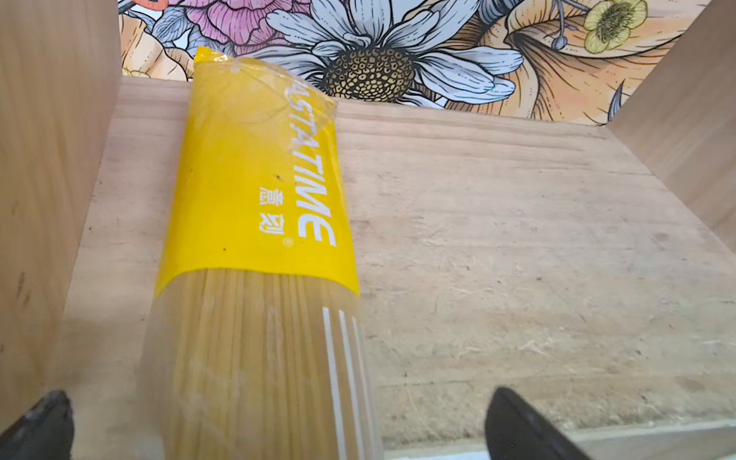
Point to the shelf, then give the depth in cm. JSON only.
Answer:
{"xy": [540, 271], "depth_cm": 24.4}

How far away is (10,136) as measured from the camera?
83 millimetres

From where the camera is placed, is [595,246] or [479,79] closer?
[595,246]

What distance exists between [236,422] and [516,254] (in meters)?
0.18

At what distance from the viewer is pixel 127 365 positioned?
5.42 inches

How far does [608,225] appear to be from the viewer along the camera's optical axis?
0.29m

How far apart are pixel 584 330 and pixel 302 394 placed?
0.520 ft

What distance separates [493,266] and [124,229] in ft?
0.59

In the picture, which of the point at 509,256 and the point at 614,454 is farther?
the point at 614,454

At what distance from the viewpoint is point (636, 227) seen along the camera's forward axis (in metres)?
0.30

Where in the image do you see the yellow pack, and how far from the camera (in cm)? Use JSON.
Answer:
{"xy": [255, 193], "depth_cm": 15.8}

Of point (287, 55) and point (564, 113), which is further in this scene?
point (564, 113)

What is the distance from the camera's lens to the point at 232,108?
190mm

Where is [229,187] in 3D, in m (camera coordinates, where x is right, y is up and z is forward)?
(-0.055, 0.016, 0.157)

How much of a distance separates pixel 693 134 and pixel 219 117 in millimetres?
317

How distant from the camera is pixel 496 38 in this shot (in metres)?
0.48

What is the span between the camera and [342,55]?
1.540ft

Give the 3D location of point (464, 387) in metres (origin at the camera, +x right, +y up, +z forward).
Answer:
(0.035, -0.056, 0.184)

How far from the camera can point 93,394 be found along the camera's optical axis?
0.423ft
